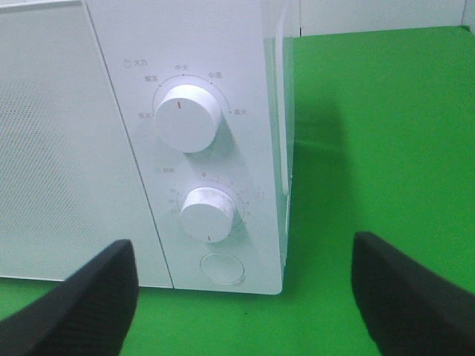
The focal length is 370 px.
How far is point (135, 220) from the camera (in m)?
0.276
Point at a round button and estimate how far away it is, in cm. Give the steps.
Position in the image: (221, 269)
Edges: (200, 266), (244, 272)
Span in pixels = √((244 - 200)² + (272 - 266)²) = 44 px
Real span ≈ 3.5 cm
Distance from the camera = focal length · real span / span in pixels = 370 · 3.5 / 44 = 29.4 cm
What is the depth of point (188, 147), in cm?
21.7
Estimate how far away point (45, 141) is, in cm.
25.2
